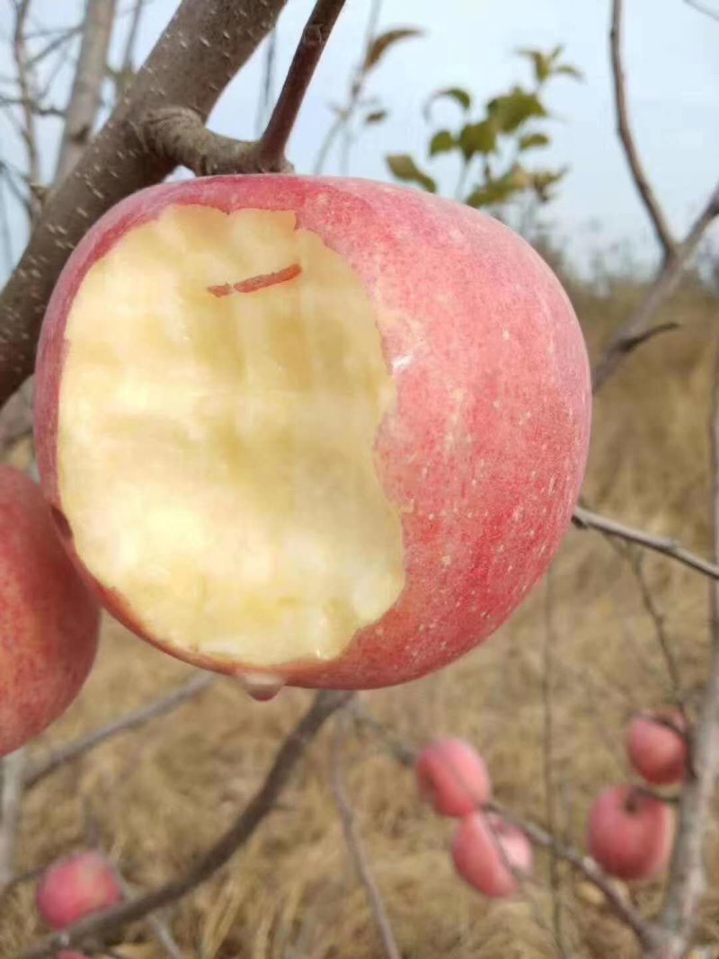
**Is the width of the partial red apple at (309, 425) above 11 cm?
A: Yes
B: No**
B: No

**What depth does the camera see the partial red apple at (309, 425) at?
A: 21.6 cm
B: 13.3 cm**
A: 21.6 cm

